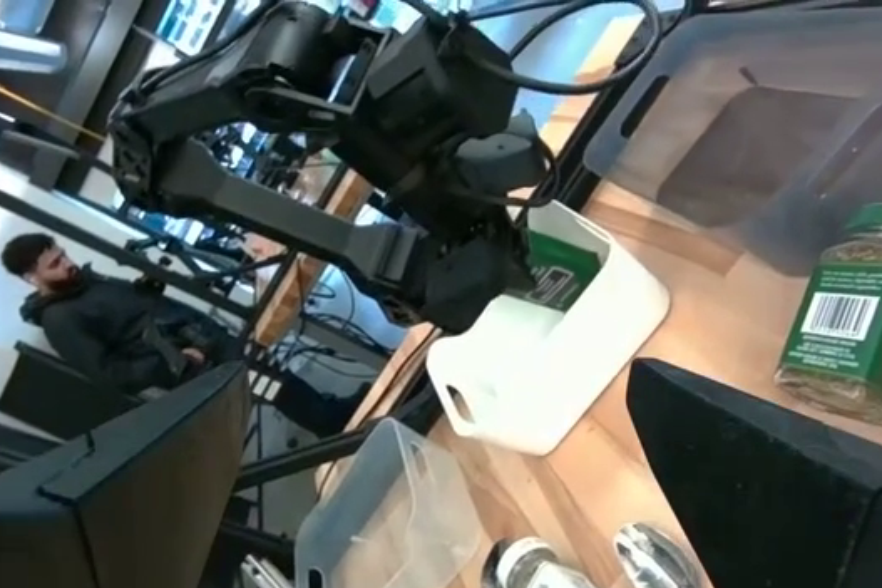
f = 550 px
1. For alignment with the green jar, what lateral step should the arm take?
Close to 0.220 m right.
